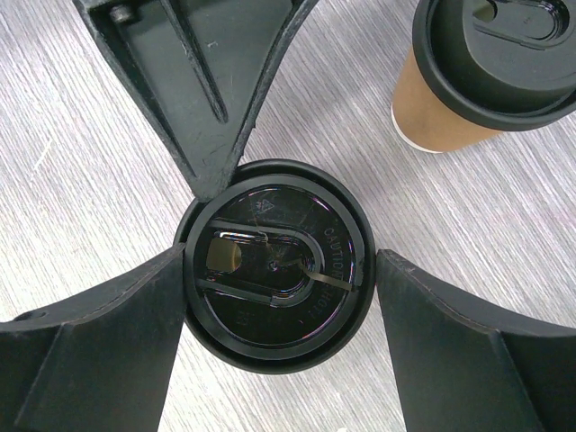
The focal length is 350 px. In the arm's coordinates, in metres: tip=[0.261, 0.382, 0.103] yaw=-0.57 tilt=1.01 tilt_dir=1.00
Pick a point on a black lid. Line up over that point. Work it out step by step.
Black lid: at (274, 286)
Where the gripper would land: (282, 258)
Offset right in the picture: about -0.003 m
Offset up in the picture: about -0.012 m
Picture right, in the arm's axes = (cos(yaw), sin(yaw)) = (cos(-0.57), sin(-0.57)) = (0.842, -0.540)
Picture up, in the arm's axes = (-sin(yaw), cos(yaw)) = (0.540, 0.842)
Move = offset right * picture right + offset up * picture up = -0.003 * (0.842, -0.540) + (-0.012) * (0.540, 0.842) = (-0.009, -0.008) m
Target = tip + move = (0.261, 0.382) + (-0.009, -0.008) = (0.252, 0.374) m
Length of the move = sqrt((-0.009)^2 + (-0.008)^2) = 0.012 m
Already lined up (within 0.02 m)? 0.012 < 0.02, so yes
